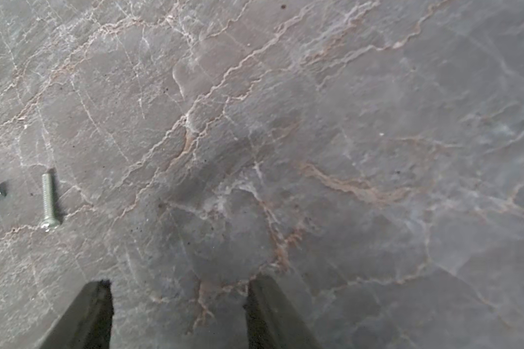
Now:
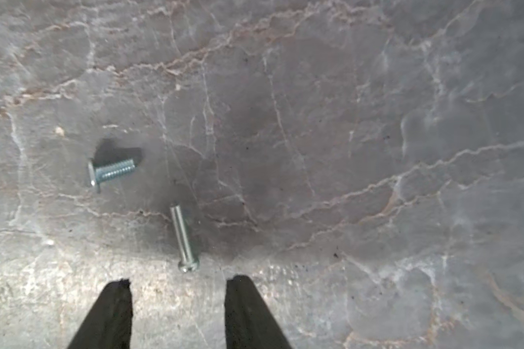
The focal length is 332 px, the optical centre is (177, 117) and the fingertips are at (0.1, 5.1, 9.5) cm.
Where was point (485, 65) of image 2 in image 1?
[215, 7]
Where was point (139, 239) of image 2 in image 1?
[14, 254]
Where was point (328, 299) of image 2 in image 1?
[167, 253]
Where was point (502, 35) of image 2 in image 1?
out of view
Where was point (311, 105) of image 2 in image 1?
[107, 95]
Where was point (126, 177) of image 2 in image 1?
[1, 205]
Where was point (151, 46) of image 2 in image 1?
[8, 109]
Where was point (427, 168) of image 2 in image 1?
[206, 97]
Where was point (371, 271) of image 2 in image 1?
[195, 209]
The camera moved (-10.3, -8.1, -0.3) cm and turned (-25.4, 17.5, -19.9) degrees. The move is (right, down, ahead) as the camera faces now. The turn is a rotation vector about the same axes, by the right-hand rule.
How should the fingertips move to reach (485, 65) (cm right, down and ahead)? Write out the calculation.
In image 1: (215, 7)
Lens distortion: small
Corrected for the turn = (215, 7) rotated by (25.4, -17.5, 19.9) degrees = (186, -187)
Shift in x = 186 - 485 = -299 px
Pixels from centre = 186 - 177 = 9 px
Depth = (focal length × move right - pixels from centre × move ahead) / shift = (332 × (-10.3) - 9 × (-0.3)) / (-299) = (-3419.6 - (-2.7)) / (-299) = -3416.9 / (-299) = 11.4 cm
Right of the camera = (x - centre x) × depth / focal length = (485 - 177) × 11.4 / 332 = 10.6 cm
Down from the camera = (y - centre y) × depth / focal length = (65 - 117) × 11.4 / 332 = -1.8 cm
From the fingertips = (right, down, depth) - fingertips = (10.6, -1.8, 11.4) - (0.1, 5.1, 9.5) = (10.5, -6.9, 1.9) cm
Would closing now pinch that exact spot? no
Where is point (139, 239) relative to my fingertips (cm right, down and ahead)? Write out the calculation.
In image 1: (14, 254)
Lens distortion: small
Corrected for the turn = (14, 254) rotated by (25.4, -17.5, 19.9) degrees = (-146, 20)
Shift in x = -146 - 139 = -285 px
Pixels from centre = -146 - 177 = -323 px
Depth = (focal length × move right - pixels from centre × move ahead) / shift = (332 × (-10.3) - (-323) × (-0.3)) / (-285) = (-3419.6 - 96.9) / (-285) = -3516.5 / (-285) = 12.3 cm
Right of the camera ≈ -1.5 cm
Down from the camera ≈ 4.2 cm
From the fingertips = (right, down, depth) - fingertips = (-1.5, 4.2, 12.3) - (0.1, 5.1, 9.5) = (-1.6, -0.9, 2.8) cm
Would closing now pinch that exact spot? no
